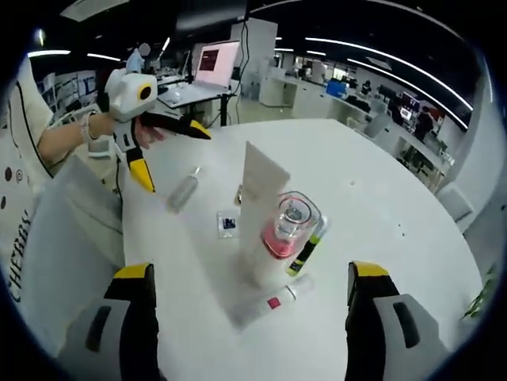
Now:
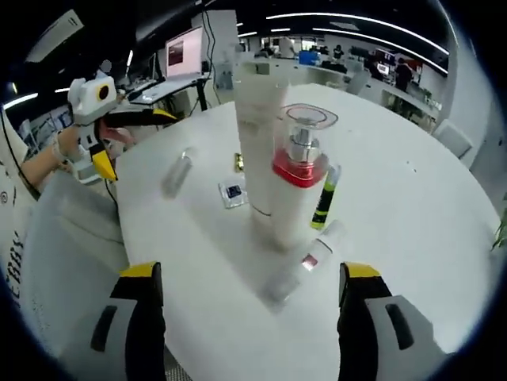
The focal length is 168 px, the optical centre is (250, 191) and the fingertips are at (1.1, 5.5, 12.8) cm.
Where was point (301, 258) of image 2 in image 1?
[268, 298]
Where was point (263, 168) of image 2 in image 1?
[254, 227]
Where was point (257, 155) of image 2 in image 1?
[252, 216]
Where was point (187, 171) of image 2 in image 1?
[192, 192]
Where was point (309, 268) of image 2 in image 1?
[272, 308]
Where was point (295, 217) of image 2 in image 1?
[268, 271]
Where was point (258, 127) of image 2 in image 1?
[258, 198]
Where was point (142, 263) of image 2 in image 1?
[136, 264]
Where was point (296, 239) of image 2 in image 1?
[269, 282]
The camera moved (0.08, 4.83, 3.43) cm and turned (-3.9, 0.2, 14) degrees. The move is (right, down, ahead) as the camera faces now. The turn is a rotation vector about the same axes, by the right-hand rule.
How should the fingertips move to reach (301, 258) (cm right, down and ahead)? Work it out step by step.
In image 1: (268, 298)
Lens distortion: too large to triangulate
Estimated depth ≈ 16.7 cm
Right of the camera ≈ 5.5 cm
Down from the camera ≈ 7.3 cm
Offset = (right, down, depth) - fingertips = (5.5, 7.3, 16.7) - (1.1, 5.5, 12.8) = (4.4, 1.8, 3.9) cm
Would the fingertips close on that exact spot? no
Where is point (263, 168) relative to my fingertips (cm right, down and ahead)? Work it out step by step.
In image 1: (254, 227)
Lens distortion: small
With the camera's turn undone = (254, 227) rotated by (3.9, -0.2, -14) degrees = (260, 213)
Shift in y = 213 - 168 = 45 px
Pixels from centre = 213 - 191 = 22 px
Depth = (focal length · move down - pixels from centre · move ahead) / shift = (168 · 4.83 - 22 · 3.43) / 45 = (811.44 - 75.46) / 45 = 735.98 / 45 = 16.4 cm
Right of the camera = (x - centre x) · depth / focal length = (263 - 250) · 16.4 / 168 = 1.3 cm
Down from the camera = (y - centre y) · depth / focal length = (168 - 191) · 16.4 / 168 = -2.2 cm
Offset = (right, down, depth) - fingertips = (1.3, -2.2, 16.4) - (1.1, 5.5, 12.8) = (0.2, -7.7, 3.6) cm
Would the fingertips close on that exact spot? no
